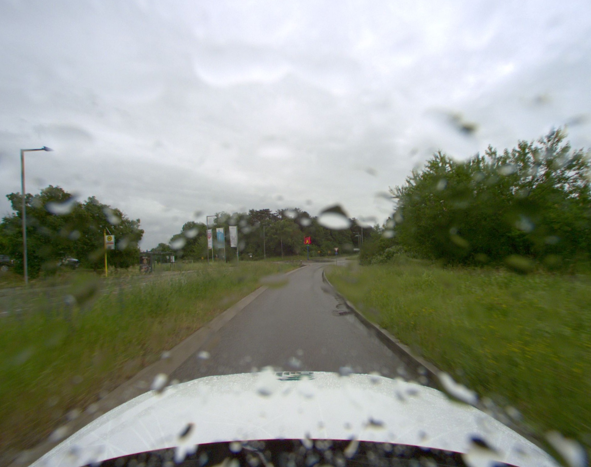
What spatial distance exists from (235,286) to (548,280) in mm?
10674

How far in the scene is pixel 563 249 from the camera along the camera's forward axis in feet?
41.4

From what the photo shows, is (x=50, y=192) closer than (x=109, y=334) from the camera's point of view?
No

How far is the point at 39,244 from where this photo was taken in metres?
18.8

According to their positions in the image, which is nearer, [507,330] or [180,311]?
[507,330]

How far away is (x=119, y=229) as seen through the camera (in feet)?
87.5

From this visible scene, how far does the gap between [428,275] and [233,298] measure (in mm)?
7043

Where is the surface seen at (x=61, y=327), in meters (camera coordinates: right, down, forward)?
(-3.43, 1.36, 4.10)

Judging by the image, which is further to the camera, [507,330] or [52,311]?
[52,311]

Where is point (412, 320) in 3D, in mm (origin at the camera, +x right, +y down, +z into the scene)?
(2256, 1668, 5646)

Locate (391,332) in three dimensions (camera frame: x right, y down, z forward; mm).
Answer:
(1895, 1948, 5754)

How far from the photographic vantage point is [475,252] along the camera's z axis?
1707 centimetres

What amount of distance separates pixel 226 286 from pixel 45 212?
1755 centimetres

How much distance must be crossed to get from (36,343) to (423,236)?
19.8 metres

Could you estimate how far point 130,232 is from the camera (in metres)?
27.3

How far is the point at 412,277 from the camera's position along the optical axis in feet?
34.5

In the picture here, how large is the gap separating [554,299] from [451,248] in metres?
14.3

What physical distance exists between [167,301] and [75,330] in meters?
2.51

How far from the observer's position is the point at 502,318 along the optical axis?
4.22 meters

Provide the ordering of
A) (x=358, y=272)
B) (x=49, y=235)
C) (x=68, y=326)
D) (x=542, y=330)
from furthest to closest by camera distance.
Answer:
1. (x=49, y=235)
2. (x=358, y=272)
3. (x=68, y=326)
4. (x=542, y=330)

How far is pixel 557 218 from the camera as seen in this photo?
9693 millimetres

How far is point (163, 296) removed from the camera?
586cm

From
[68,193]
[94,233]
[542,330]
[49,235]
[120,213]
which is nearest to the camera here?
[542,330]
